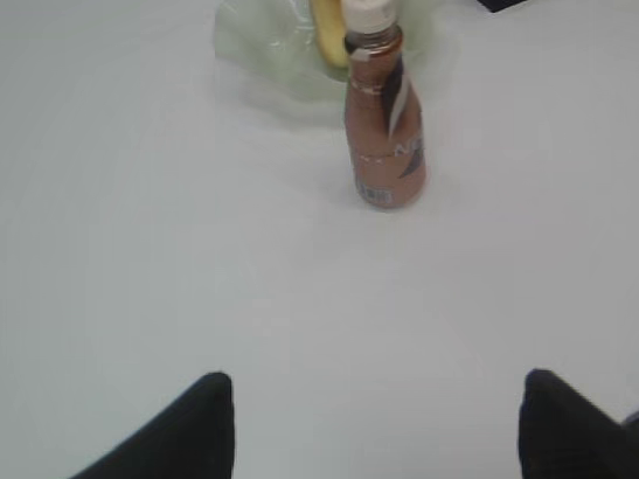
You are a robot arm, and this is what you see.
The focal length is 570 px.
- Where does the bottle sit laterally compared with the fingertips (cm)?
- 0.8 cm to the right
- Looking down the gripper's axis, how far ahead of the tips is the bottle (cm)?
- 30.2 cm
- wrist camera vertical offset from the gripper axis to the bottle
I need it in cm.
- 3.0 cm up
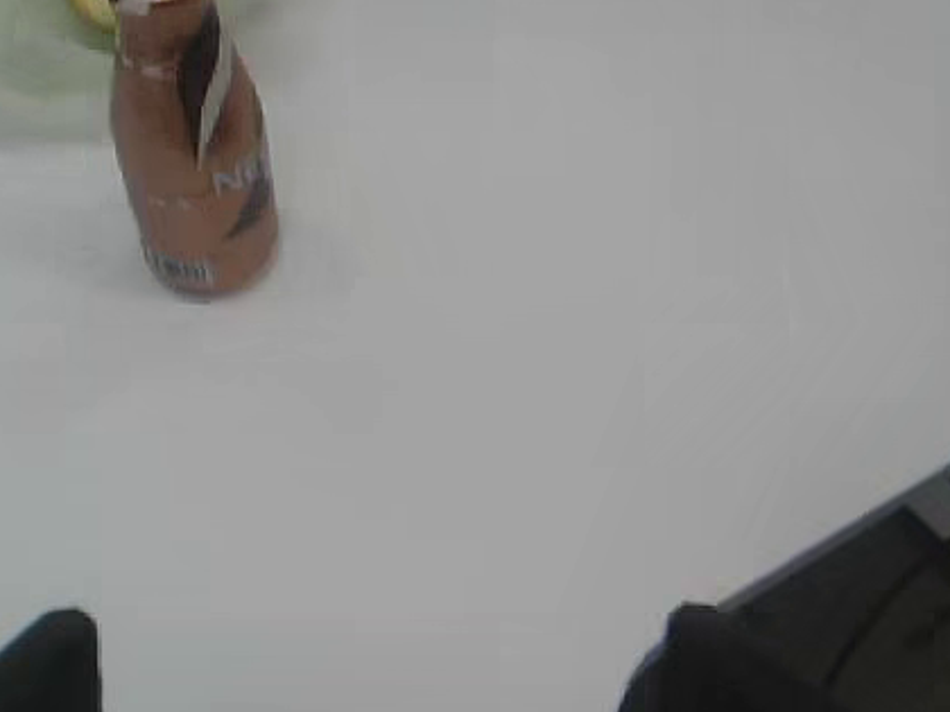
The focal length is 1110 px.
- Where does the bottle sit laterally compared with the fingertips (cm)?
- 6.5 cm to the left
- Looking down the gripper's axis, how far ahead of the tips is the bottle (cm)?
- 30.6 cm
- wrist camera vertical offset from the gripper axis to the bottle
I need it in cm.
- 2.4 cm up
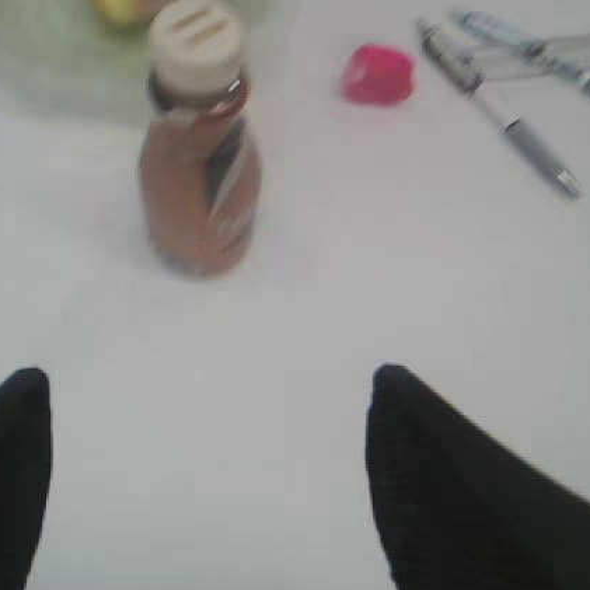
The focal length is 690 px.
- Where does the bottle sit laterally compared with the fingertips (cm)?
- 0.2 cm to the left
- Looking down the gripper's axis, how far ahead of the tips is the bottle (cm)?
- 17.0 cm
